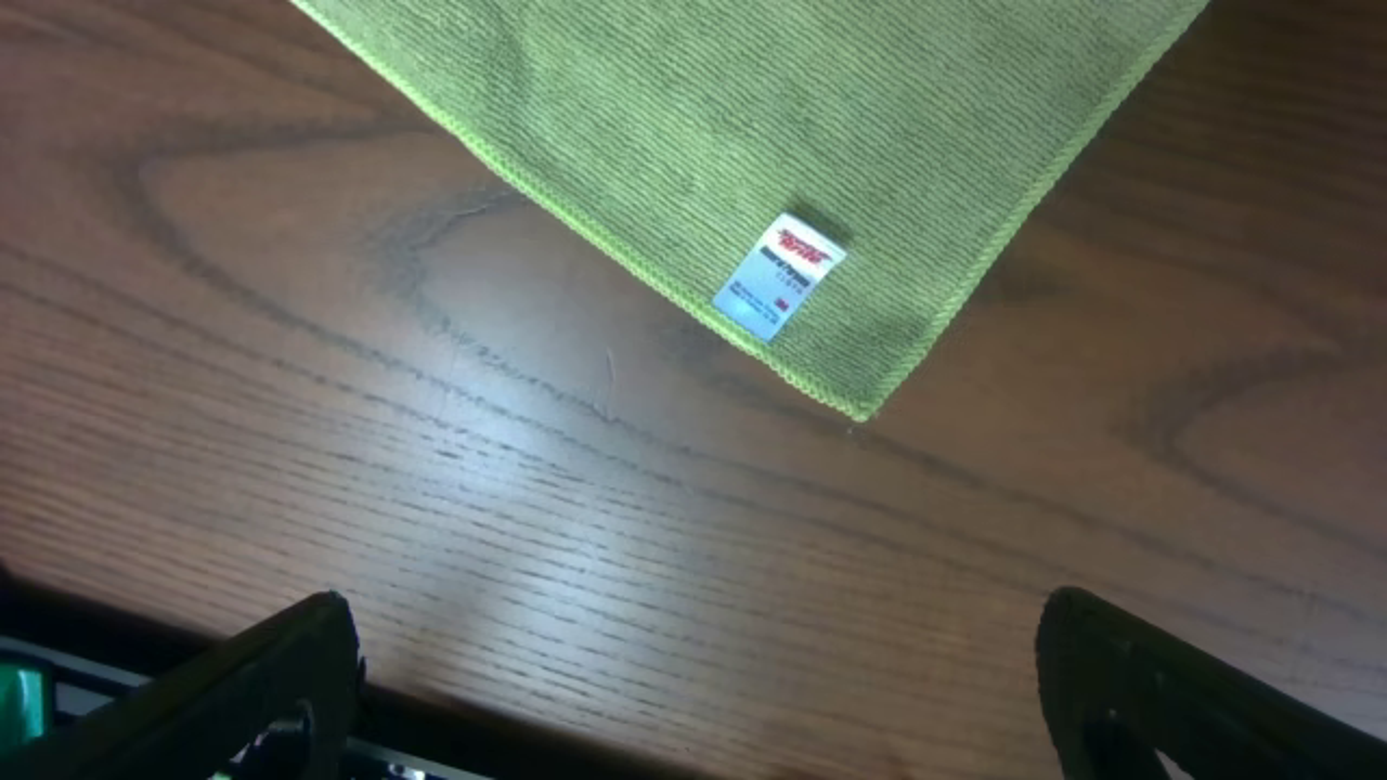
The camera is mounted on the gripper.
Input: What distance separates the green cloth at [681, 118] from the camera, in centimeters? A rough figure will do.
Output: 20 cm or so.
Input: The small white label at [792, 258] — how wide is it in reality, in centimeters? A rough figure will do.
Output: Approximately 2 cm.
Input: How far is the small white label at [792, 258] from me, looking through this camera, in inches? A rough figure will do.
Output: Roughly 8 in from the viewpoint.
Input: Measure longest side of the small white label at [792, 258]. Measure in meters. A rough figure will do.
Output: Looks like 0.03 m.
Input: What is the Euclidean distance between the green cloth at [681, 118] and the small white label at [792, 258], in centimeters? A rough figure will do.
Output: That's roughly 5 cm.
